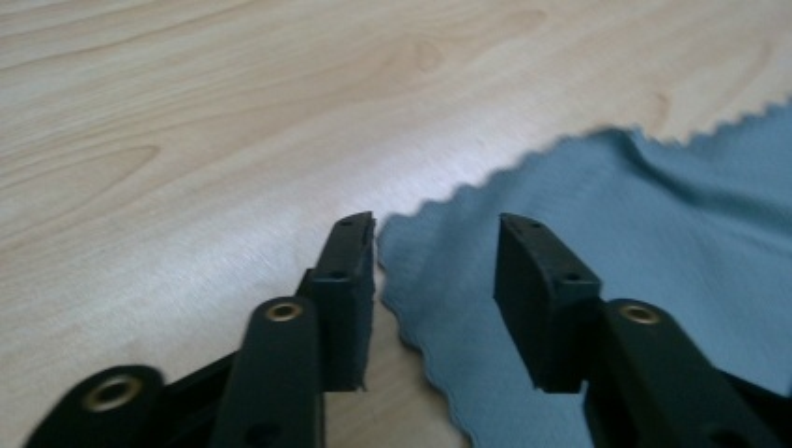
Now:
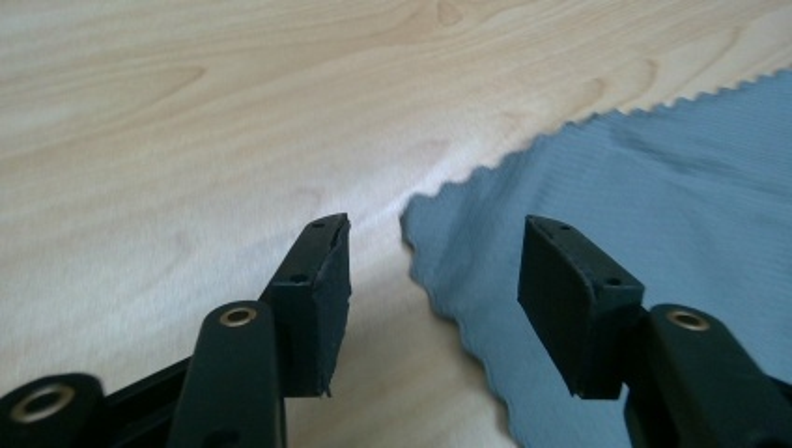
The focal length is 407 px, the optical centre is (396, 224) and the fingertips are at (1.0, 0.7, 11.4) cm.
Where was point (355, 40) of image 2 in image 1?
[323, 97]
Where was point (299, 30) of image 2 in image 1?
[261, 91]
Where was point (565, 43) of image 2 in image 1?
[561, 82]
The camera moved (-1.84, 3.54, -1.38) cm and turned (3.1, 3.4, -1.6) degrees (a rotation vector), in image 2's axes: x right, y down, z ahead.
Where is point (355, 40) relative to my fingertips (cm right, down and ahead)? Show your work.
Match in image 1: (323, 97)
Lens distortion: small
Corrected for the turn = (323, 97) rotated by (-3.1, -3.4, 1.6) degrees = (302, 117)
Shift in y = 117 - 40 = 77 px
Pixels from centre = 117 - 224 = -107 px
Depth = (focal length * move down - pixels from centre * move ahead) / shift = (407 * 3.54 - (-107) * (-1.38)) / 77 = (1440.78 - 147.66) / 77 = 1293.12 / 77 = 16.8 cm
Right of the camera = (x - centre x) * depth / focal length = (355 - 396) * 16.8 / 407 = -1.7 cm
Down from the camera = (y - centre y) * depth / focal length = (40 - 224) * 16.8 / 407 = -7.6 cm
From the fingertips = (right, down, depth) - fingertips = (-1.7, -7.6, 16.8) - (1.0, 0.7, 11.4) = (-2.7, -8.3, 5.4) cm
Between the fingers? no
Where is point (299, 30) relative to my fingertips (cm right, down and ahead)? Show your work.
Match in image 1: (261, 91)
Lens distortion: small
Corrected for the turn = (261, 91) rotated by (-3.1, -3.4, 1.6) degrees = (240, 108)
Shift in y = 108 - 30 = 78 px
Pixels from centre = 108 - 224 = -116 px
Depth = (focal length * move down - pixels from centre * move ahead) / shift = (407 * 3.54 - (-116) * (-1.38)) / 78 = (1440.78 - 160.08) / 78 = 1280.7 / 78 = 16.4 cm
Right of the camera = (x - centre x) * depth / focal length = (299 - 396) * 16.4 / 407 = -3.9 cm
Down from the camera = (y - centre y) * depth / focal length = (30 - 224) * 16.4 / 407 = -7.8 cm
From the fingertips = (right, down, depth) - fingertips = (-3.9, -7.8, 16.4) - (1.0, 0.7, 11.4) = (-4.9, -8.5, 5.0) cm
Between the fingers? no
